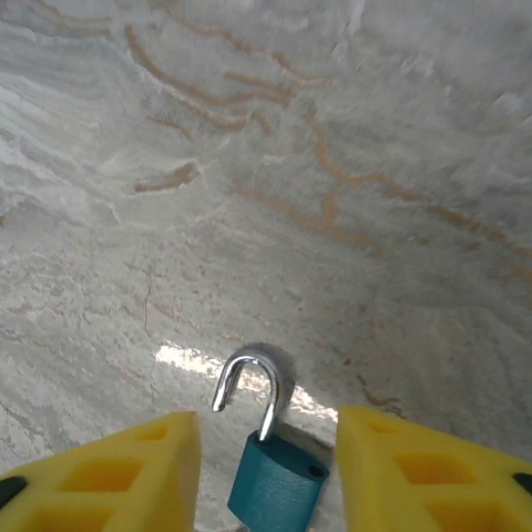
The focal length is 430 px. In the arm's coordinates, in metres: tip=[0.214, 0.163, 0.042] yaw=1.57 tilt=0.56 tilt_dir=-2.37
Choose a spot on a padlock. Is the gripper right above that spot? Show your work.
Padlock: at (279, 489)
Going straight down, the gripper lands at: (312, 385)
Gap right in the image ~ -0.007 m
Gap up in the image ~ -0.026 m
Image right, in the arm's axes = (cos(yaw), sin(yaw)) = (cos(1.57), sin(1.57)) = (0.001, 1.000)
Image up, in the arm's axes = (-sin(yaw), cos(yaw)) = (-1.000, 0.001)
Move = gap right * image right + gap up * image up = -0.007 * (0.001, 1.000) + (-0.026) * (-1.000, 0.001) = (0.026, -0.007) m
Goal = tip + move = (0.214, 0.163) + (0.026, -0.007) = (0.240, 0.156) m
Distance to move = sqrt(0.026**2 + (-0.007)**2) = 0.027 m
Lined up (within 0.02 m)? 0.027 >= 0.02, so no
